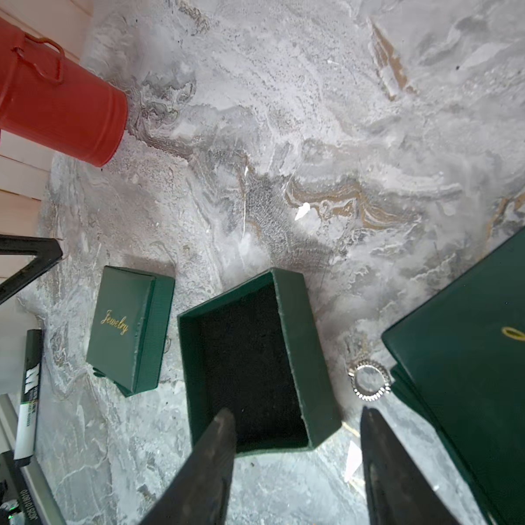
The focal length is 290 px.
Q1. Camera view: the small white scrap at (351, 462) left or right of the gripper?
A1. right

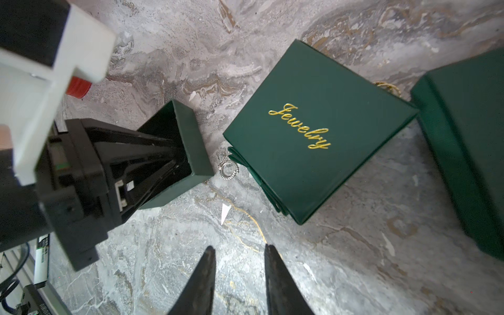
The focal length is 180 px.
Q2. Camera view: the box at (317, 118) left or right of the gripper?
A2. right

